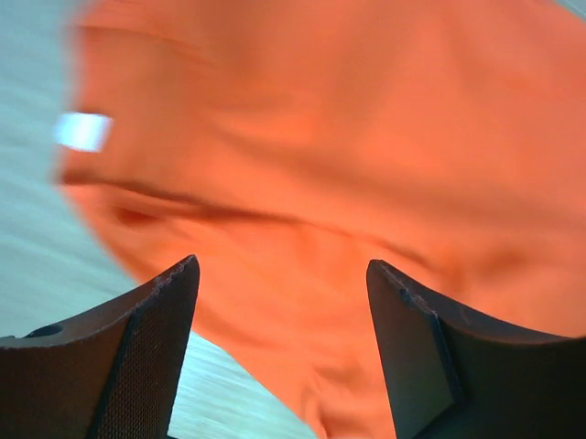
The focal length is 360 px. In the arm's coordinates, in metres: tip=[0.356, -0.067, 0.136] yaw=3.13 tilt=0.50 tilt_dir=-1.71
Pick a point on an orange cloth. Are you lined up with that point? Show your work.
Orange cloth: pixel (298, 141)
Where the gripper would land: (275, 183)
Gap right in the image ≈ 0.017 m
Gap up in the image ≈ 0.031 m
Image right, in the arm's axes = (cos(yaw), sin(yaw)) = (cos(3.13), sin(3.13)) = (-1.000, 0.012)
Image up, in the arm's axes = (-sin(yaw), cos(yaw)) = (-0.012, -1.000)
Move = gap right * image right + gap up * image up = 0.017 * (-1.000, 0.012) + 0.031 * (-0.012, -1.000) = (-0.017, -0.031) m
New position = tip + move = (0.356, -0.067) + (-0.017, -0.031) = (0.339, -0.098) m
Length of the move = sqrt((-0.017)^2 + (-0.031)^2) = 0.035 m
Lined up (within 0.02 m)? 0.035 >= 0.02, so no
